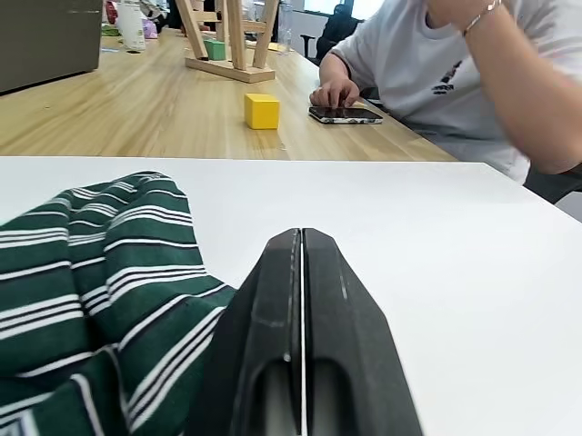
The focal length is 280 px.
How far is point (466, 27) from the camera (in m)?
0.388
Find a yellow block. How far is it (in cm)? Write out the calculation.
Position in the image: (263, 110)
Endpoints: (261, 94), (261, 129)
Span in the image = 129 - 94 = 35 px
Physical span ≈ 5.0 cm
Depth = focal length * physical span / span in the image = 280 * 5.0 / 35 = 40.0 cm
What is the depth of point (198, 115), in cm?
42.9
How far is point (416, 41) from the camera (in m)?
0.559
